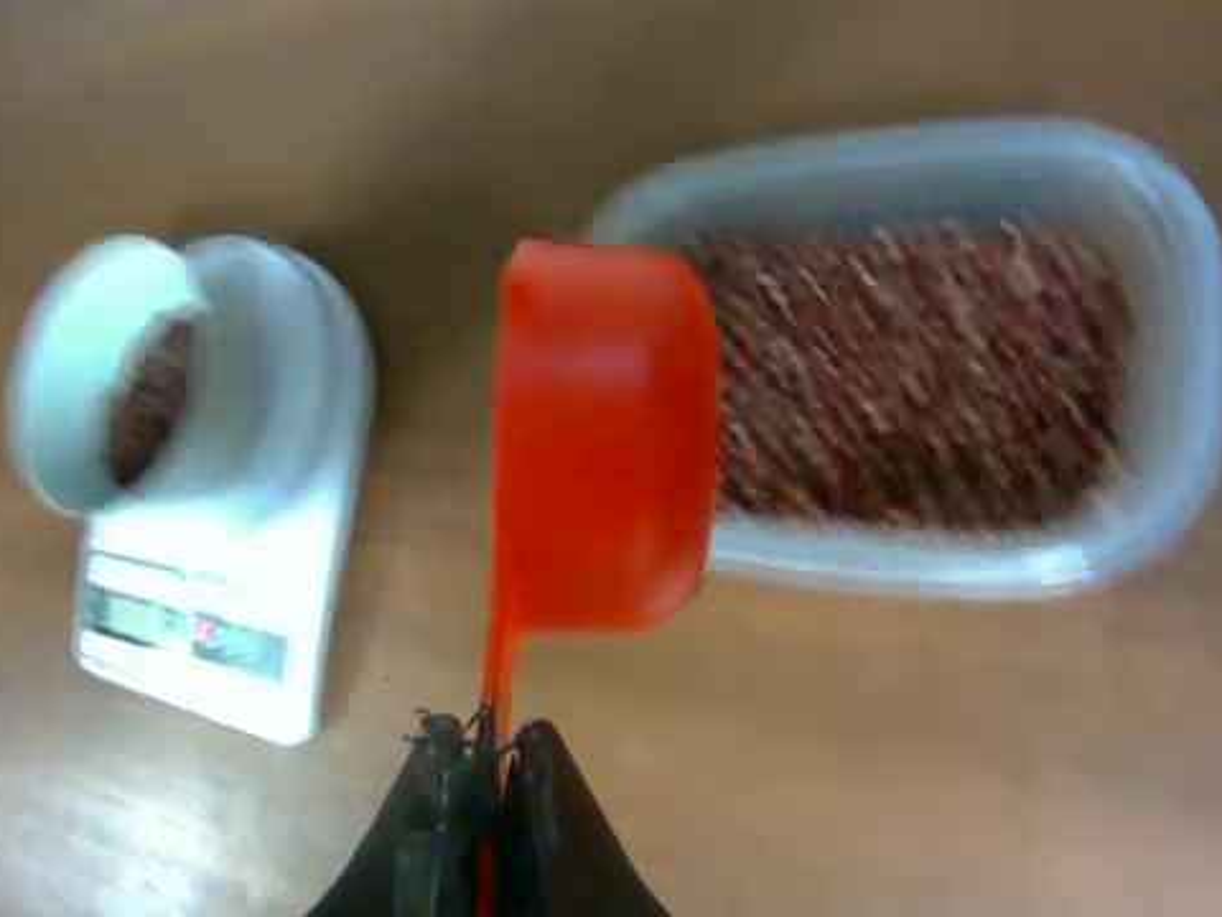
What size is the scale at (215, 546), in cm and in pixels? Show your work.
Real size ~ 22.2 cm
Edges: (141, 691), (218, 239)
Size in the image = sqrt((218 - 141)**2 + (691 - 239)**2) = 459 px
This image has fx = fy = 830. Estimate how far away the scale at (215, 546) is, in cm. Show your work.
Distance from the camera = focal length * real size / size in the image = 830 * 22.2 / 459 = 40.1 cm
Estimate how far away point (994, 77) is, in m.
0.288
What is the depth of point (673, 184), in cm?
25.3
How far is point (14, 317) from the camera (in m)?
0.540
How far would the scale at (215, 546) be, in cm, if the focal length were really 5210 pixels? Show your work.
Distance from the camera = focal length * real size / size in the image = 5210 * 22.2 / 459 = 252.0 cm
